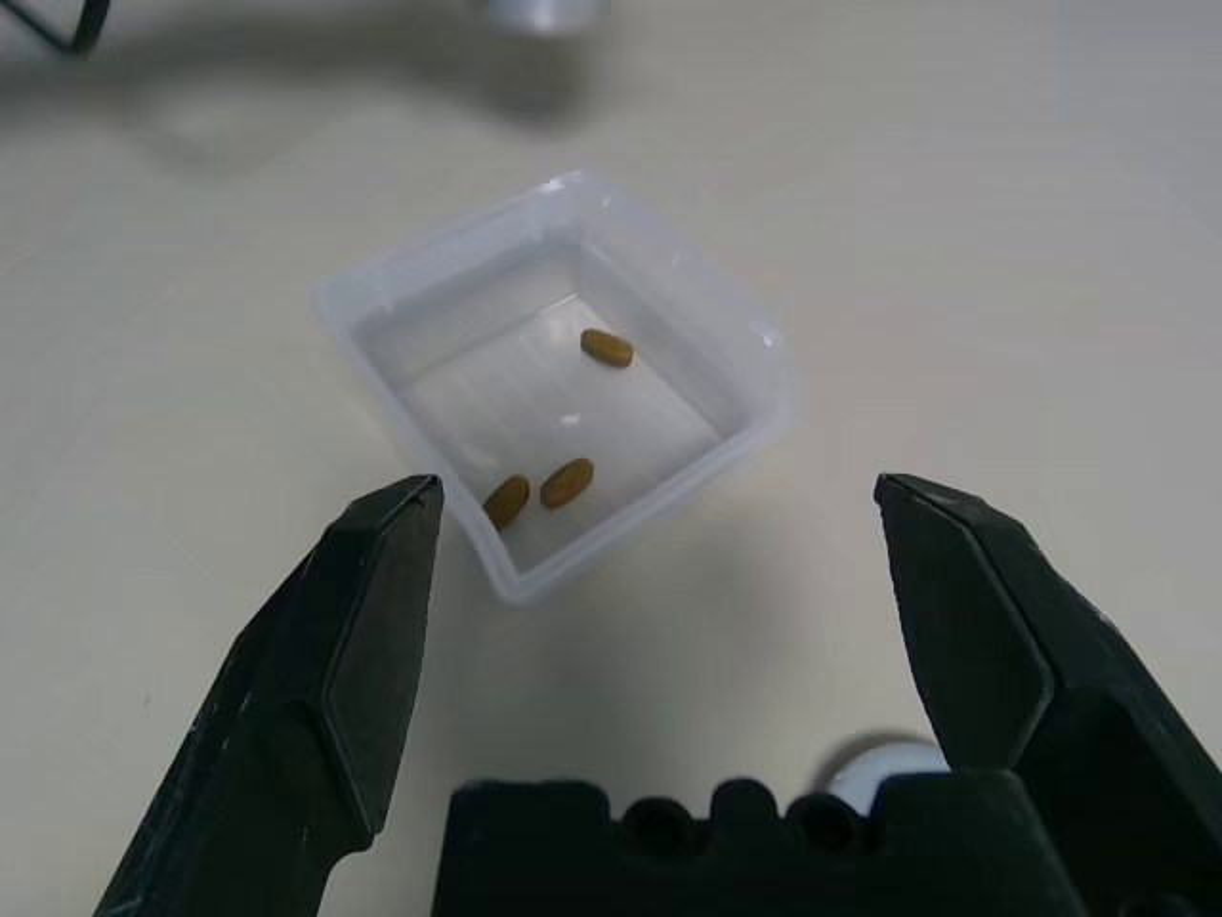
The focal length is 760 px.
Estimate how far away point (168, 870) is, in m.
0.060
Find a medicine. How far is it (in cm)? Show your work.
Position in the image: (568, 484)
Opposite edges: (540, 502), (592, 467)
Size in pixels = sqrt((592 - 540)^2 + (502 - 467)^2) = 63 px
Actual size: about 1.6 cm
Distance from the camera = focal length * actual size / size in pixels = 760 * 1.6 / 63 = 19.3 cm
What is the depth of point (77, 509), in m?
0.200
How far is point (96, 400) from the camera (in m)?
0.221
